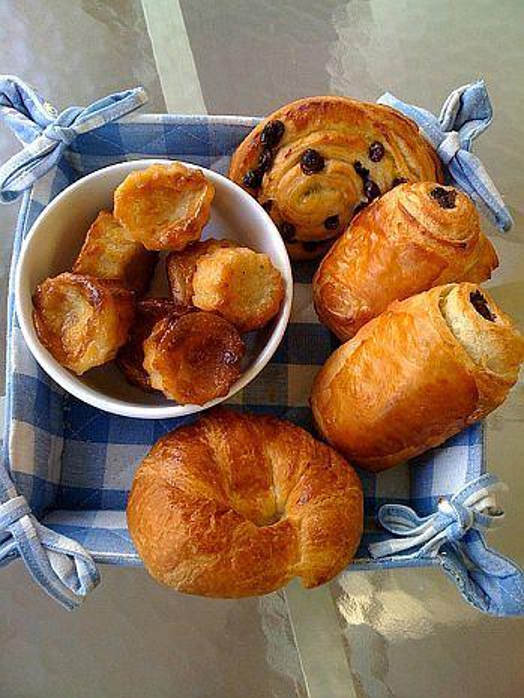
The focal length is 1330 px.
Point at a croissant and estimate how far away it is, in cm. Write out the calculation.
Pixel: (242, 508)
Opposite edges: (128, 505), (362, 508)
Apparent size = sqrt((362 - 128)**2 + (508 - 505)**2) = 234 px
Actual size ~ 11.8 cm
Depth = focal length * actual size / apparent size = 1330 * 11.8 / 234 = 67.1 cm
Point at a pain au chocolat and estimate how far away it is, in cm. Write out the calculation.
Pixel: (400, 254)
Opposite edges: (314, 302), (476, 210)
Apparent size = sqrt((476 - 314)**2 + (302 - 210)**2) = 186 px
Actual size ~ 9.6 cm
Depth = focal length * actual size / apparent size = 1330 * 9.6 / 186 = 68.6 cm
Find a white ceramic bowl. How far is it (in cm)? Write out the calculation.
Pixel: (66, 246)
Opposite edges: (15, 288), (292, 276)
Apparent size = sqrt((292 - 15)**2 + (288 - 276)**2) = 277 px
Actual size ~ 14.6 cm
Depth = focal length * actual size / apparent size = 1330 * 14.6 / 277 = 70.1 cm
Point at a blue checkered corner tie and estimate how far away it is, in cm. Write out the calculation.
Pixel: (458, 144)
Opposite edges: (443, 105), (505, 230)
Apparent size = sqrt((505 - 443)**2 + (230 - 105)**2) = 140 px
Actual size ~ 7.7 cm
Depth = focal length * actual size / apparent size = 1330 * 7.7 / 140 = 73.2 cm
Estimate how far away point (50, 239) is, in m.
0.70
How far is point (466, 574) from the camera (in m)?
0.69
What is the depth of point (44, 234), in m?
0.69
